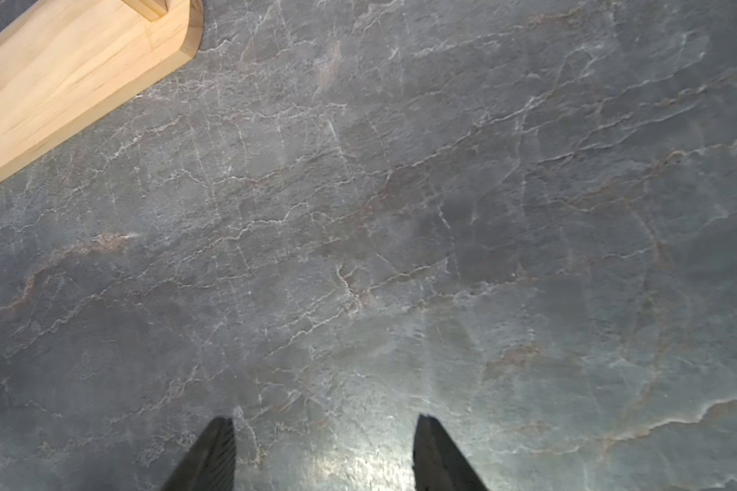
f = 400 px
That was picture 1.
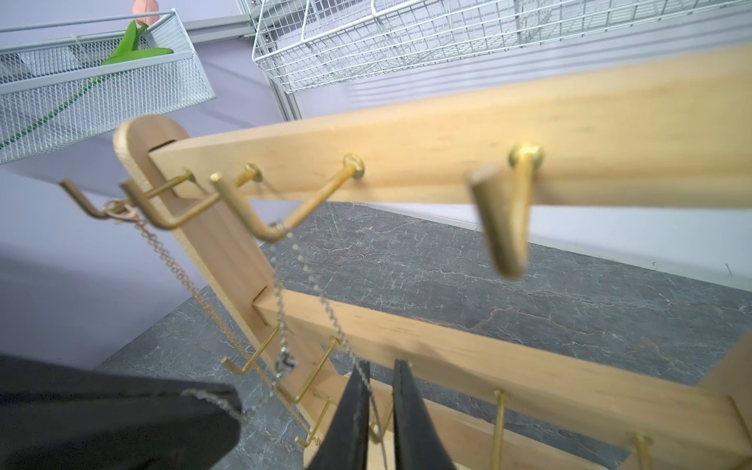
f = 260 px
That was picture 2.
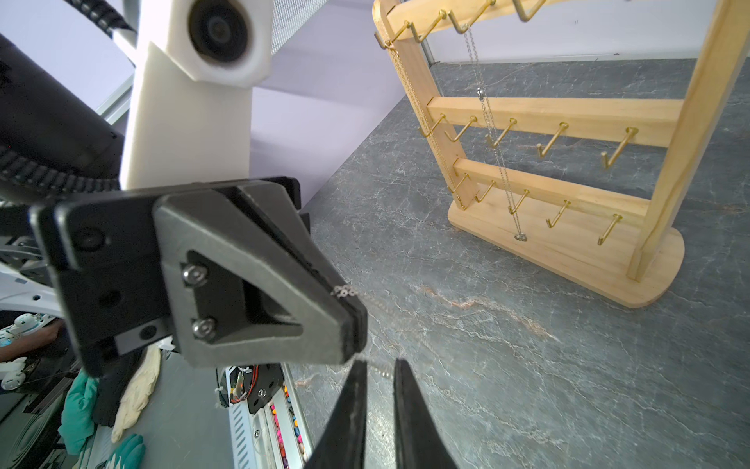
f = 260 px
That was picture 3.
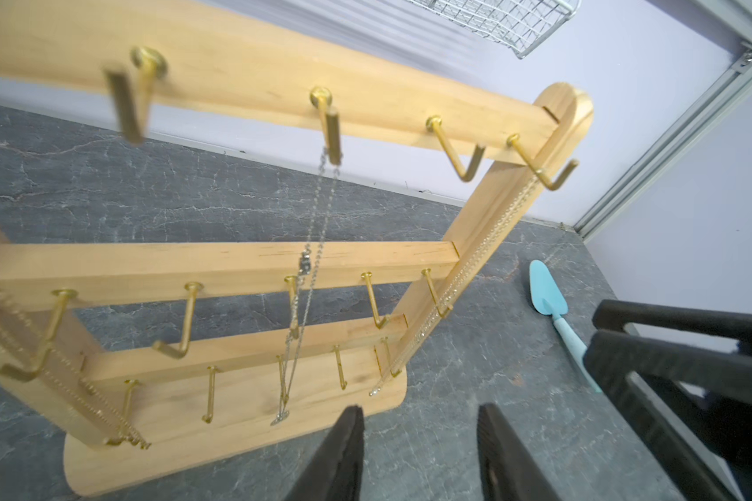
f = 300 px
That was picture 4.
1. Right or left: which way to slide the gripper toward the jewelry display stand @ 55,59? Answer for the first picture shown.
Left, judging by the image.
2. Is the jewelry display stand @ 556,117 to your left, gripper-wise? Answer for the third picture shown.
no
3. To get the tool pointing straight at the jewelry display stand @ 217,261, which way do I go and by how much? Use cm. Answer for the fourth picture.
Move the gripper 8.8cm to the left and 2.5cm up.
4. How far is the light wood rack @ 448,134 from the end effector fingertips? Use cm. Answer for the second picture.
Estimated at 8.1cm.
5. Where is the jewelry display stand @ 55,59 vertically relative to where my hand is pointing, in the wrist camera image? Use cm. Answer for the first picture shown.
You need 5.9cm up.
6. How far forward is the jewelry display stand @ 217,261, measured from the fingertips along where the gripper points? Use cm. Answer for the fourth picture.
About 5.4cm, forward only.
